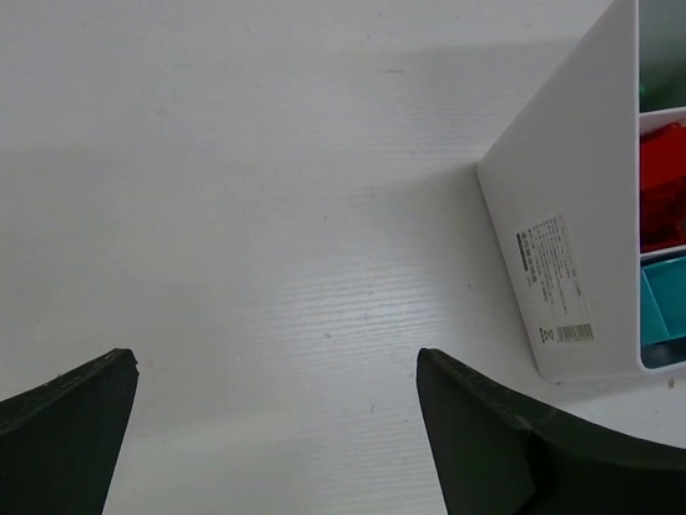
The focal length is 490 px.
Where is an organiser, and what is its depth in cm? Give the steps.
Position in the image: (591, 227)
Edges: (582, 39), (582, 378)
Size in the image = 378 - 39 = 339 px
Actual size ~ 15.4 cm
Depth = focal length * actual size / size in the image = 490 * 15.4 / 339 = 22.3 cm
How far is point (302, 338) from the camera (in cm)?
26.2
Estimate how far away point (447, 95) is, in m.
0.310
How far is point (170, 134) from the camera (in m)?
0.281
